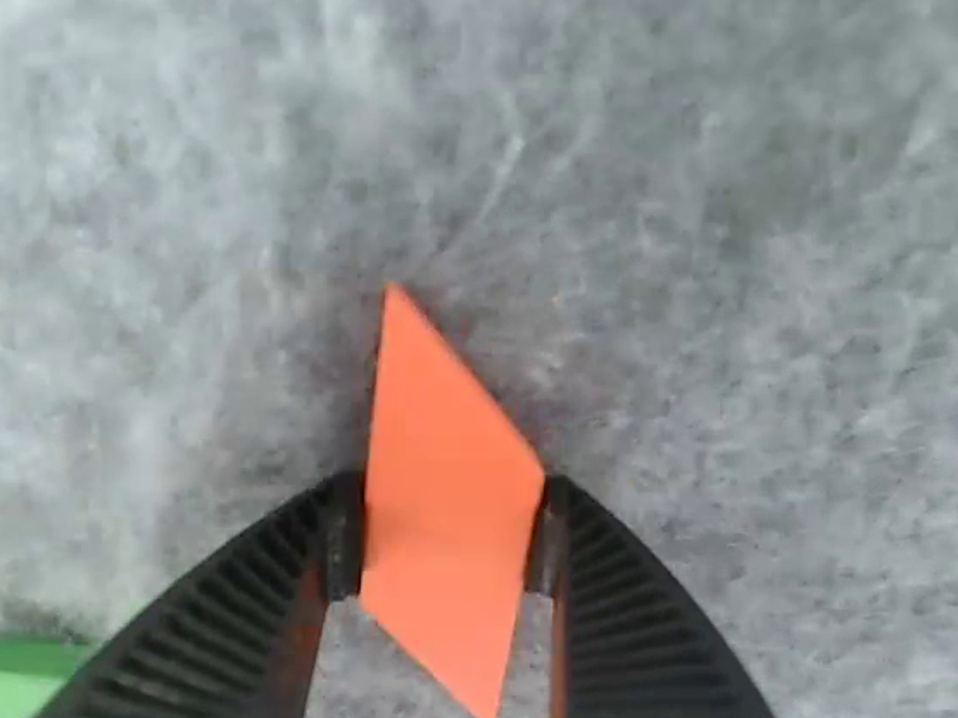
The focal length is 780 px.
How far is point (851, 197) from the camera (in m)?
0.107
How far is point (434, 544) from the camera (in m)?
0.117
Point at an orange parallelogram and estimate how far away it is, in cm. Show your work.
Pixel: (432, 413)
Edges: (365, 496), (535, 515)
Span in the image = sqrt((535 - 365)^2 + (515 - 496)^2) = 171 px
True span: about 2.5 cm
Depth = focal length * true span / span in the image = 780 * 2.5 / 171 = 11.4 cm
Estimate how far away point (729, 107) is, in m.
0.102
